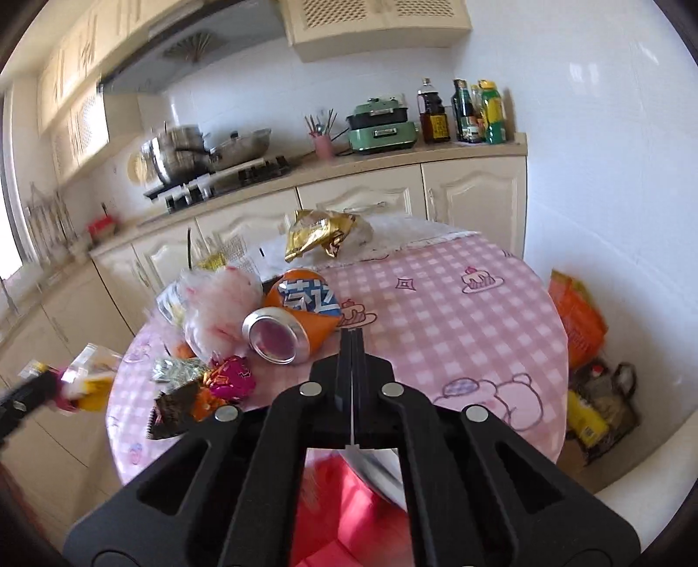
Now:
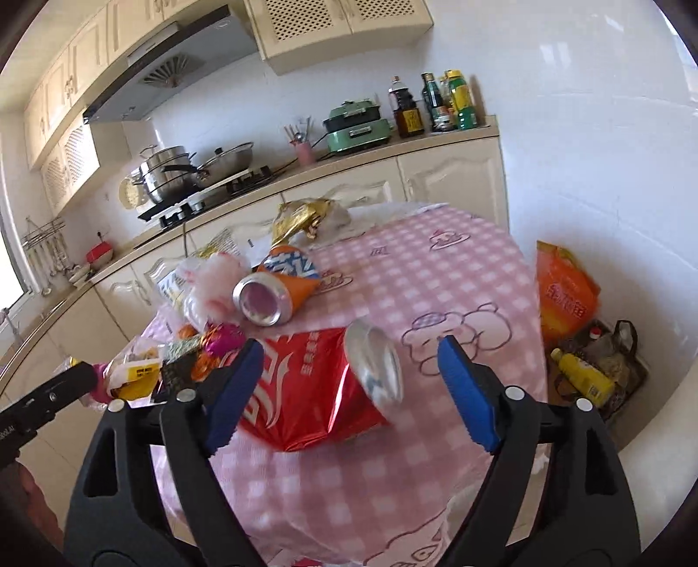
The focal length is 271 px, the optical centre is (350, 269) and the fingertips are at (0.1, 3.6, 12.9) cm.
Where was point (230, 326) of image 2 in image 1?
[237, 361]
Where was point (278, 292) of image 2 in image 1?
[294, 332]
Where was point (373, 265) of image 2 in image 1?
[399, 302]
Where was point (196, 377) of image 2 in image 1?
[198, 415]
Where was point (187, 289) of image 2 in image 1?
[190, 310]
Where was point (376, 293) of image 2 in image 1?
[403, 341]
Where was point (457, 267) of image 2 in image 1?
[491, 320]
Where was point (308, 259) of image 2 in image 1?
[328, 288]
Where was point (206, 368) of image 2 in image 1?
[209, 406]
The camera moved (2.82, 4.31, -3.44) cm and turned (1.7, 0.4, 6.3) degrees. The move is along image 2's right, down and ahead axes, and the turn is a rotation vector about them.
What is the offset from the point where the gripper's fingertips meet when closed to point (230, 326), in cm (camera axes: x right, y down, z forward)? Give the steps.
In image 1: (237, 361)
Lens distortion: too large to triangulate
Estimated depth: about 24.2 cm
Right of the camera: about -11.7 cm
Down from the camera: about 5.5 cm
Offset = (right, down, depth) - fingertips = (-11.7, 5.5, 24.2) - (0.1, 3.6, 12.9) = (-11.8, 1.9, 11.3) cm
Would the fingertips close on that exact spot? no
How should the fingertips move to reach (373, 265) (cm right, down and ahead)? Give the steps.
In image 1: (399, 302)
Lens distortion: small
Corrected for the turn = (399, 302) rotated by (-1.7, -0.4, -6.3) degrees = (401, 305)
Shift in y = 305 - 265 = 40 px
Pixels from centre = 305 - 269 = 36 px
Depth = (focal length * move down - pixels from centre * move ahead) / shift = (271 * 4.31 - 36 * (-3.44)) / 40 = (1168.01 - (-123.84)) / 40 = 1291.85 / 40 = 32.3 cm
Right of the camera = (x - centre x) * depth / focal length = (373 - 350) * 32.3 / 271 = 2.7 cm
Down from the camera = (y - centre y) * depth / focal length = (265 - 269) * 32.3 / 271 = -0.5 cm
Offset = (right, down, depth) - fingertips = (2.7, -0.5, 32.3) - (0.1, 3.6, 12.9) = (2.6, -4.1, 19.4) cm
Would the fingertips close on that exact spot? no
